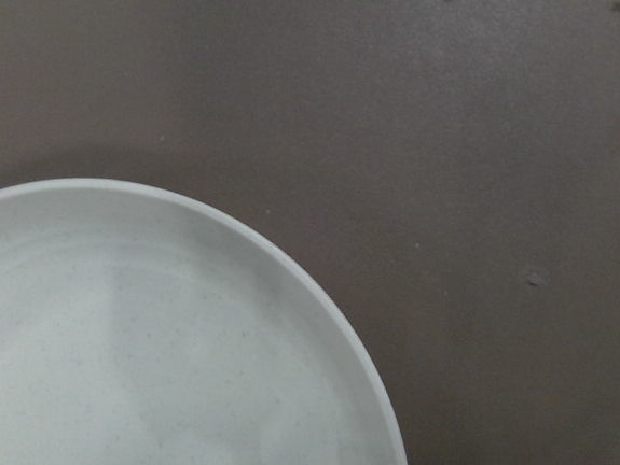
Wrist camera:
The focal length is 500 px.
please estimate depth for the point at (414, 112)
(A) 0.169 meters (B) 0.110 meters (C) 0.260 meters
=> A
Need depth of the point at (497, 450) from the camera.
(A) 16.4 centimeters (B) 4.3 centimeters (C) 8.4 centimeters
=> A
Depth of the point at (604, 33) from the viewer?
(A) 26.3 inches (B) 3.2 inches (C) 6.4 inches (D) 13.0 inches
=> C
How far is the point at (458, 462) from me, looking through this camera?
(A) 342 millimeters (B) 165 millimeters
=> B
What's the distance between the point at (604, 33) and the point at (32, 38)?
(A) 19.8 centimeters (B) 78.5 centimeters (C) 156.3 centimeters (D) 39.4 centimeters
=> A
